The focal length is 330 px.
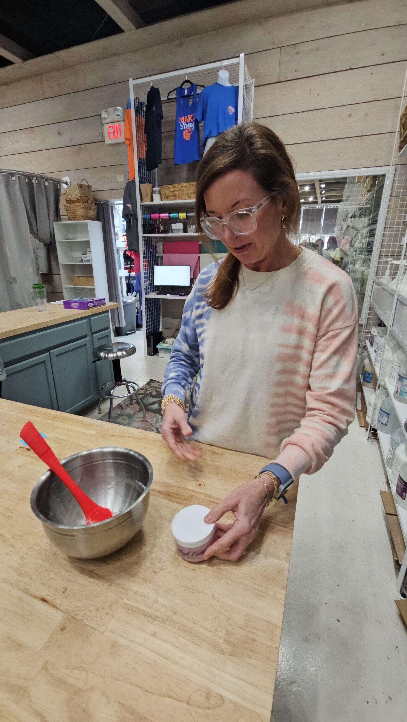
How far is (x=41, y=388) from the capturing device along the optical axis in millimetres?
2520

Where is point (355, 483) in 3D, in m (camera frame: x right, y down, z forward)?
(0.99, 0.80, 2.14)

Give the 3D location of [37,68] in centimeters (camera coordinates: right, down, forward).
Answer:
(-213, -374, 409)

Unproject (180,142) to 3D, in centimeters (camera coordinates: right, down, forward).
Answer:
(-24, -221, 327)

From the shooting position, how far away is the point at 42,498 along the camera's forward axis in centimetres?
63

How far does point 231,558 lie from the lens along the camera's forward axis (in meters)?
0.59

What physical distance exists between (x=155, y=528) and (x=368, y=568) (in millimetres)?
1433

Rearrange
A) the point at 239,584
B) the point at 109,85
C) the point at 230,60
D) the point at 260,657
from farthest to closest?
the point at 109,85 > the point at 230,60 > the point at 239,584 > the point at 260,657

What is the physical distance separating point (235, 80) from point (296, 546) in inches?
159

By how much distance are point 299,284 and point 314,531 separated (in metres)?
1.51

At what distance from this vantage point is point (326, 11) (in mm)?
2855

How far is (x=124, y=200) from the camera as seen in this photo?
3728 mm

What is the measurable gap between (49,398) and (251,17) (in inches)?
156

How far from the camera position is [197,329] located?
100 cm

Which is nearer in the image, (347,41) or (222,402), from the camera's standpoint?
(222,402)

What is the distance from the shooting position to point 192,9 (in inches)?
124

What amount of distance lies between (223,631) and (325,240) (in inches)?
138

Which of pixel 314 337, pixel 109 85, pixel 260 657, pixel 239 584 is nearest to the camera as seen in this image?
pixel 260 657

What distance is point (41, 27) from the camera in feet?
11.5

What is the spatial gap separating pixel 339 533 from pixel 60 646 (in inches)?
66.1

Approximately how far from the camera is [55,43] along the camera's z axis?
3736 millimetres

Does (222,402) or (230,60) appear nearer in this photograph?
(222,402)

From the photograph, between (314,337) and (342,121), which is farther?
(342,121)
